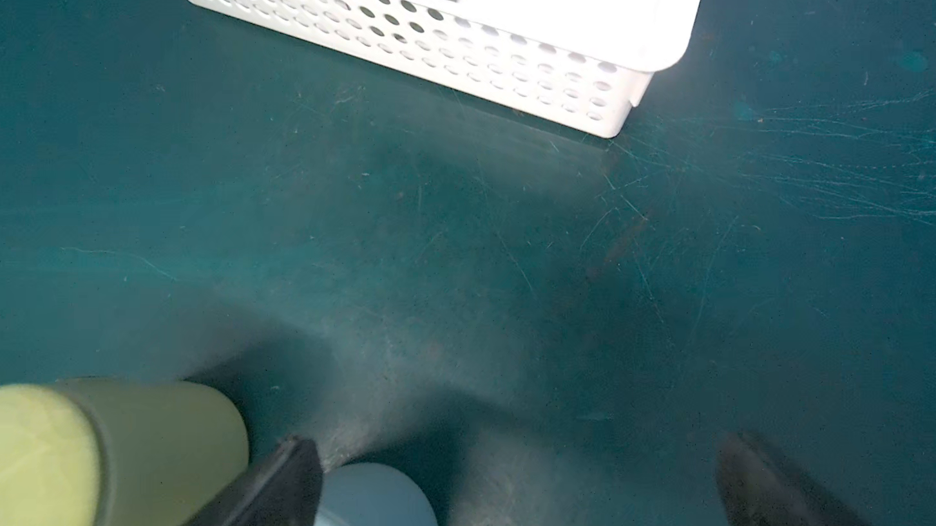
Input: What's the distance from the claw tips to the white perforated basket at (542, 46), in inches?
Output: 7.0in.
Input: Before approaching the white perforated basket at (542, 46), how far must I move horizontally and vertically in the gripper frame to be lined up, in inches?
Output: 0.6in to the right / 2.6in up.
